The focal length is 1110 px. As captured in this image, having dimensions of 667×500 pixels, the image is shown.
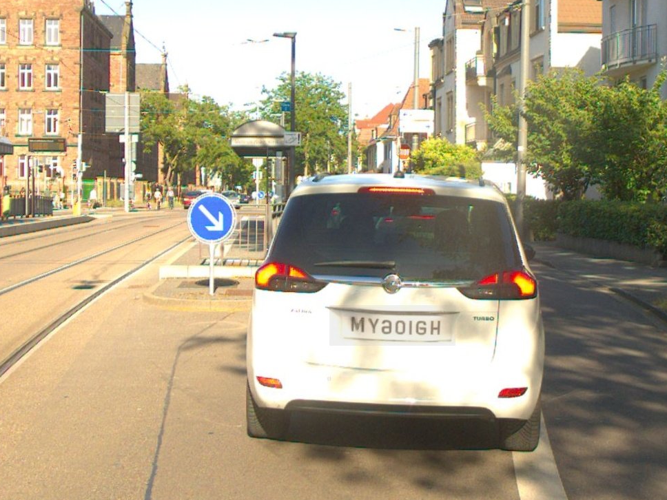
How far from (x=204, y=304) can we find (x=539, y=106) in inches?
864

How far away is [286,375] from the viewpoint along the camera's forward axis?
6316 mm

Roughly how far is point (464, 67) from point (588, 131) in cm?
3722

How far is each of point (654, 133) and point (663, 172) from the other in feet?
3.72

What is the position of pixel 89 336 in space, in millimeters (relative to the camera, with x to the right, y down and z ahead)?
(-2576, 865, 11817)

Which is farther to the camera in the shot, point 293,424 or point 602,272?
point 602,272

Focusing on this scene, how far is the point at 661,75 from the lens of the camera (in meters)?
34.8

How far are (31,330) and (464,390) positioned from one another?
7490 millimetres

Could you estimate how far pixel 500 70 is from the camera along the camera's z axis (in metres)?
62.2

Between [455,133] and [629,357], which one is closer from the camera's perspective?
[629,357]

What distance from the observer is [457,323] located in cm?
623

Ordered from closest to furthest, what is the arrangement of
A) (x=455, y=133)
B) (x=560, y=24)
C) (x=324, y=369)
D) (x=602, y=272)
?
(x=324, y=369), (x=602, y=272), (x=560, y=24), (x=455, y=133)

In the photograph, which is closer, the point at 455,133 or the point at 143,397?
the point at 143,397

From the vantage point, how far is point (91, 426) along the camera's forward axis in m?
7.31

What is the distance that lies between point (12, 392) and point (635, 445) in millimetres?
4596

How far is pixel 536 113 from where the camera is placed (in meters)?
34.3

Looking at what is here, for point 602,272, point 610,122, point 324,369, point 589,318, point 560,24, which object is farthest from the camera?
point 560,24

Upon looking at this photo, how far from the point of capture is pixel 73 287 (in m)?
17.8

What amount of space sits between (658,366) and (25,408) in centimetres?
588

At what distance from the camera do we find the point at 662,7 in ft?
113

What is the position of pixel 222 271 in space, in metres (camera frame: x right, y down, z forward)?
(-1.76, 0.33, 17.76)

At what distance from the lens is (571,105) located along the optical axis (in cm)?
3318

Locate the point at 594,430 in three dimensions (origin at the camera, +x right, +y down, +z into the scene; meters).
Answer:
(1.76, 1.16, 7.55)
